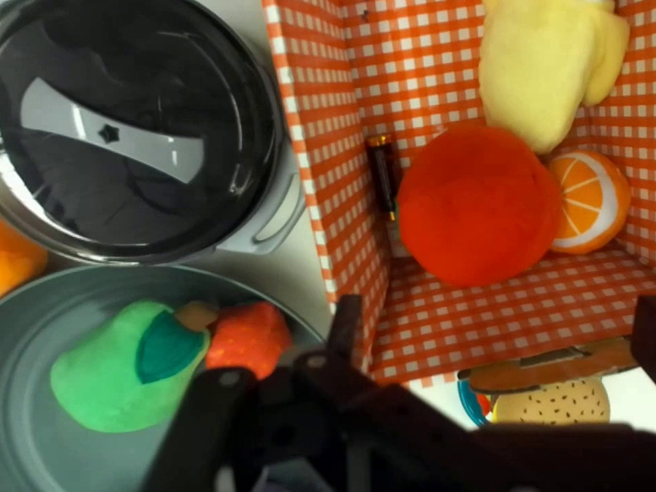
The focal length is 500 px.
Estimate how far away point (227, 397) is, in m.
0.101
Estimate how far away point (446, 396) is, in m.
0.348
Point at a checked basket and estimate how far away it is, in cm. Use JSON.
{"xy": [431, 335], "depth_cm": 25.2}
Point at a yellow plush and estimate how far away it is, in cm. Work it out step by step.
Position in the image: (540, 68)
Edges: (478, 77), (617, 77)
Size in the image = 617 - 478 = 139 px
Physical size ≈ 6.8 cm
Depth = focal length * physical size / size in the image = 500 * 6.8 / 139 = 24.5 cm
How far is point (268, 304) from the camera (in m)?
0.289
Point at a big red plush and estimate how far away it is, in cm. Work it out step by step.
Position in the image: (475, 206)
Edges: (424, 147), (527, 268)
Size in the image = sqrt((527 - 424)^2 + (268 - 147)^2) = 159 px
Physical size ≈ 7.9 cm
Depth = focal length * physical size / size in the image = 500 * 7.9 / 159 = 24.8 cm
